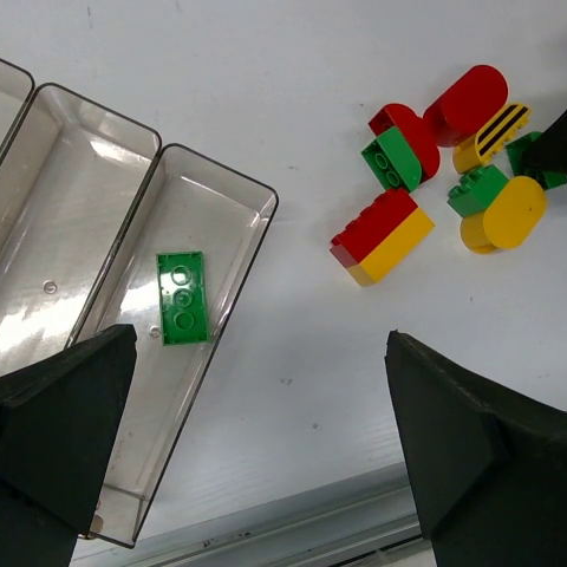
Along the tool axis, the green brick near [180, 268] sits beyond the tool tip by 132 mm.
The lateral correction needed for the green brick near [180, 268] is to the left.
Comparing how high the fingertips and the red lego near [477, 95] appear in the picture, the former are lower.
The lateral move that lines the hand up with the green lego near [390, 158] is 87 mm to the right.
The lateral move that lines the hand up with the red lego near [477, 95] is 157 mm to the right.
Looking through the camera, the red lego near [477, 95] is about 350 mm away.
